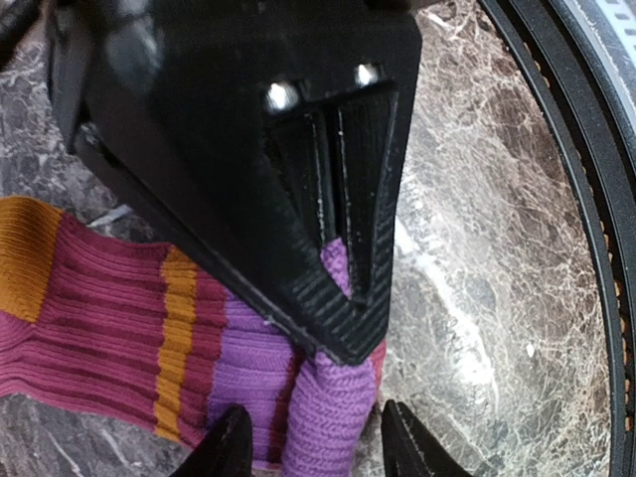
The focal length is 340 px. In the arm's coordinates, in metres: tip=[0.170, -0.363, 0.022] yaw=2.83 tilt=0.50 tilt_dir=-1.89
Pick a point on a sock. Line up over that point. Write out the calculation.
Sock: at (117, 330)
Spot straight below the gripper: (317, 420)
Gap right in the picture ≈ -0.066 m
Gap up in the picture ≈ 0.026 m
Picture right, in the arm's axes = (cos(yaw), sin(yaw)) = (cos(2.83), sin(2.83)) = (-0.952, 0.307)
Picture up, in the arm's axes = (-sin(yaw), cos(yaw)) = (-0.307, -0.952)
Move = gap right * picture right + gap up * picture up = -0.066 * (-0.952, 0.307) + 0.026 * (-0.307, -0.952) = (0.055, -0.045) m
Goal = tip + move = (0.170, -0.363) + (0.055, -0.045) = (0.225, -0.408) m
Distance to move = sqrt(0.055^2 + (-0.045)^2) = 0.071 m
Lined up to begin with (within 0.02 m)? 0.071 >= 0.02, so no
